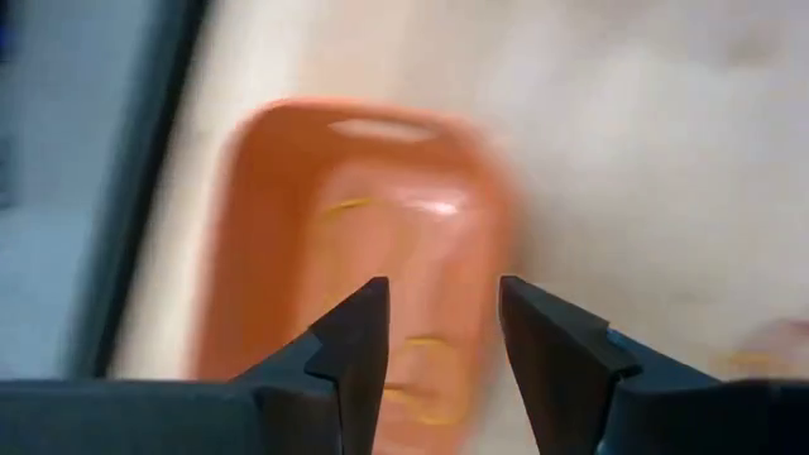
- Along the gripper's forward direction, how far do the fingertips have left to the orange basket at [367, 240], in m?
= 0.080
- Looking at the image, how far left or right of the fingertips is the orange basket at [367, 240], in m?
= left 0.029
